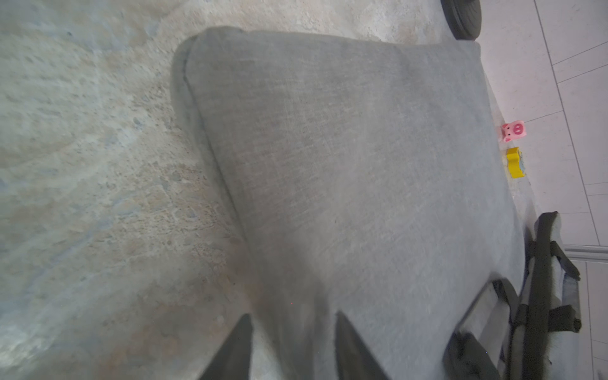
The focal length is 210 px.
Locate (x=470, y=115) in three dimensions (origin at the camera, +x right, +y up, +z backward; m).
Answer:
(0.227, 0.098, -0.278)

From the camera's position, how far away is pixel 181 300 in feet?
0.322

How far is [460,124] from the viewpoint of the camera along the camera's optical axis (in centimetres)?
24.0

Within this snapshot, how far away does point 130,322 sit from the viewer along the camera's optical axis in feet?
0.289

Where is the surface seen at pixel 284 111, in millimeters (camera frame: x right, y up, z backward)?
(-7, 43, -117)

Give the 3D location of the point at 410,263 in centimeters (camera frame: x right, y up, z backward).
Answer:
(7.8, -4.5, -14.7)

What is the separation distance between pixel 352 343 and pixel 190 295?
0.075 metres

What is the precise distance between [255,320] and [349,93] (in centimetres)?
14.6

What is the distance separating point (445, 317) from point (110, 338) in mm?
210

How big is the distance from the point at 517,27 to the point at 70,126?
22.70 inches

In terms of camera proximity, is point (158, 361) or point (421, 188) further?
point (421, 188)

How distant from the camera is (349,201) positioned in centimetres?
12.5

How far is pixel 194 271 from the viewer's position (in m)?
0.102

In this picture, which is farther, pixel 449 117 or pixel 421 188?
pixel 449 117

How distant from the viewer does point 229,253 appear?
0.111m

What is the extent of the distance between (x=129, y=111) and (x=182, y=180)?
0.116 feet

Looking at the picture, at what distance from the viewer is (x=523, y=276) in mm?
342

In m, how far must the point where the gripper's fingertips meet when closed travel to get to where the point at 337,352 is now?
0.021

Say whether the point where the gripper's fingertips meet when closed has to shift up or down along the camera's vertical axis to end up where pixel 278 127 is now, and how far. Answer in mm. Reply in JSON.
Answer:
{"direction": "up", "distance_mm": 84}

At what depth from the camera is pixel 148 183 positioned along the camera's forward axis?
0.096 metres

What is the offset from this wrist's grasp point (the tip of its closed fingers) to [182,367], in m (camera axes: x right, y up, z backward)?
(-0.052, -0.022, 0.000)

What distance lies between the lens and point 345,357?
72 mm

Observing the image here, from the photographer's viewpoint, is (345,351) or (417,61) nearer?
(345,351)

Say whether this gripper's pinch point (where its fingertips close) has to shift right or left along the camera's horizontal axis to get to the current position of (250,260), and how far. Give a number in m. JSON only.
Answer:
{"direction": "left", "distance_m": 0.025}

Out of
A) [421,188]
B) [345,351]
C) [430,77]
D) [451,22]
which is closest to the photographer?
[345,351]

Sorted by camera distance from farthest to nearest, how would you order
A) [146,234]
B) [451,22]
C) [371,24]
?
[451,22] → [371,24] → [146,234]

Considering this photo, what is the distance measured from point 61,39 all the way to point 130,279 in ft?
0.314
